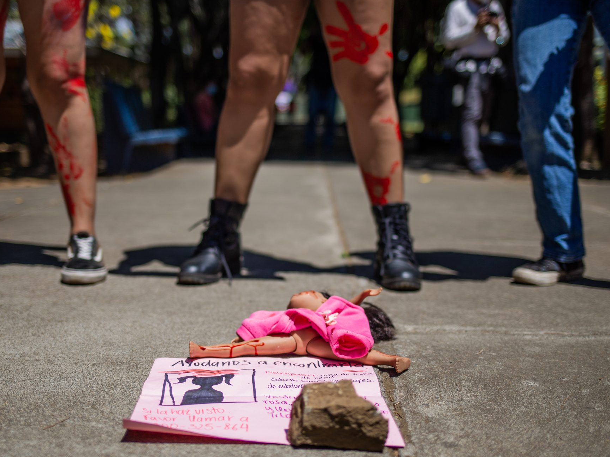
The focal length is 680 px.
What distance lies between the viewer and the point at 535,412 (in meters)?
1.50

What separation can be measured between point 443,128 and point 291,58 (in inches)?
430

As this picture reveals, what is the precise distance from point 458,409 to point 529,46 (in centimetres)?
169

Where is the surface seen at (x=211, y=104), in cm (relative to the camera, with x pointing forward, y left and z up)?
(1195, 165, 218)

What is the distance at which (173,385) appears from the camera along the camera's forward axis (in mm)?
1557

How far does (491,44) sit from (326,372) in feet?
20.3

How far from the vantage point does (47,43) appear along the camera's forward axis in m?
2.64

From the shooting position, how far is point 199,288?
2509mm

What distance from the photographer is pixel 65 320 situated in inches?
81.4

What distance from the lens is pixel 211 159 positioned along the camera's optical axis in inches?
391

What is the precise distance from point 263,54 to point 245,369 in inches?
54.8

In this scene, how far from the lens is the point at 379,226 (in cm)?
275

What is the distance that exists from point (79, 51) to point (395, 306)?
5.28 feet

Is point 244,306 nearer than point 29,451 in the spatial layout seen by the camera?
No

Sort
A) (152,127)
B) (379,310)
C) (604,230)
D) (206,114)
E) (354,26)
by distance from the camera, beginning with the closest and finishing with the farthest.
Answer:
(379,310), (354,26), (604,230), (152,127), (206,114)

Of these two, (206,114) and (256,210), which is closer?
(256,210)

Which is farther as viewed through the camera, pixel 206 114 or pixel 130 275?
pixel 206 114

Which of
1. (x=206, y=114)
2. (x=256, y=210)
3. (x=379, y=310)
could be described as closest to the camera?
(x=379, y=310)

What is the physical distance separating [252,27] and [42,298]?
1.26 metres

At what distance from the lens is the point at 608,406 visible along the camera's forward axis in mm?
1550

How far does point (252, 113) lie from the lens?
2724 mm

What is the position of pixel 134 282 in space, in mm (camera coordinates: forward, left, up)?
(2575, 652, -208)

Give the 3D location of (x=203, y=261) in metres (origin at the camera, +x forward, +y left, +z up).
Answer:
(2.59, 0.39, -0.13)
